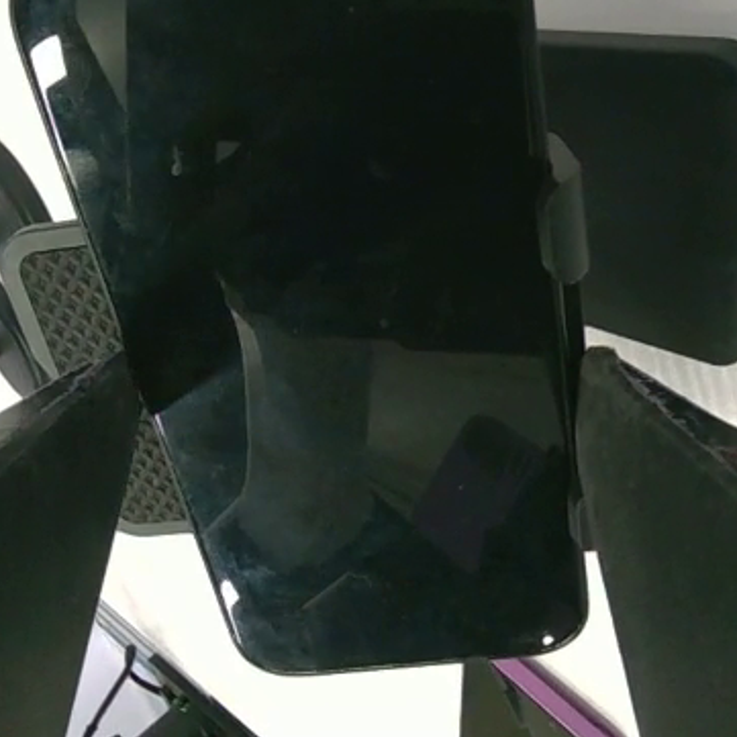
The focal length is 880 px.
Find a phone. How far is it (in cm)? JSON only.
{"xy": [278, 43], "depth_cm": 11.3}
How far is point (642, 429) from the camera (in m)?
0.113
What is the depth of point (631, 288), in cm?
19.9
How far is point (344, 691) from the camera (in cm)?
49.7
